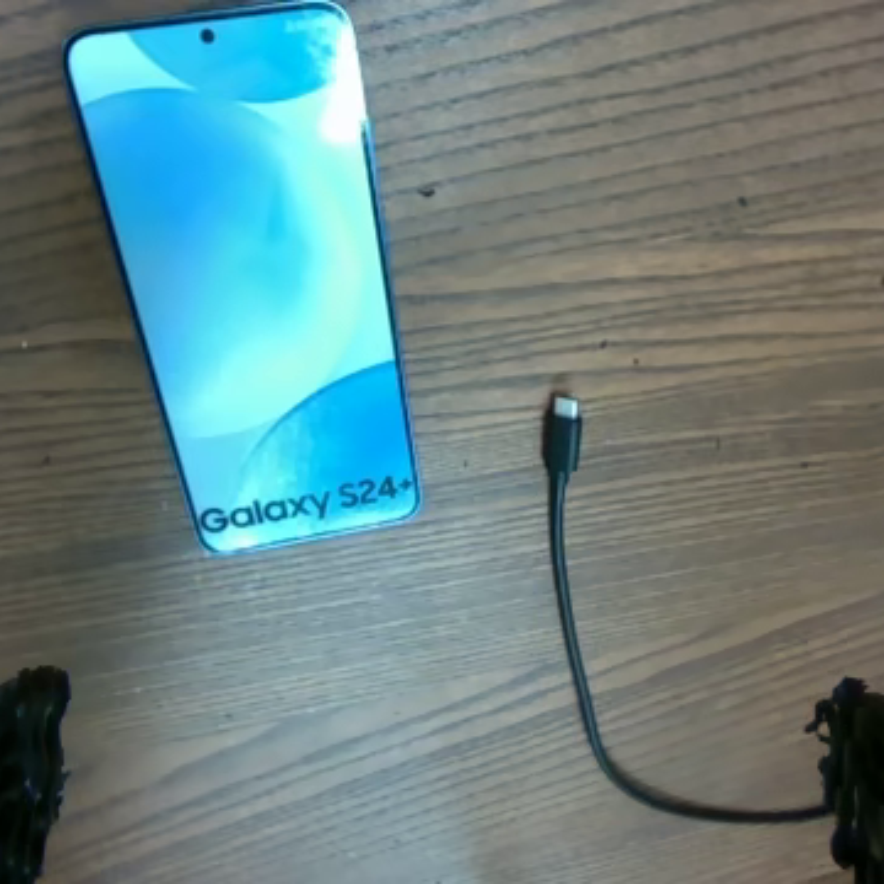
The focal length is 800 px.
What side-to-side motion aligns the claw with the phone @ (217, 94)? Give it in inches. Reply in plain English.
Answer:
In the left-right direction, the phone is displaced from the claw by 2.4 in to the left.
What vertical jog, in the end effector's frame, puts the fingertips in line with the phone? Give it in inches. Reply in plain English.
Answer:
In the tool frame, the up-or-down offset from the tool line to the phone is 2.5 in up.
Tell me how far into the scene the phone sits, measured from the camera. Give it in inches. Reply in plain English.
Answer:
The phone has a depth from the camera of 8.2 in.
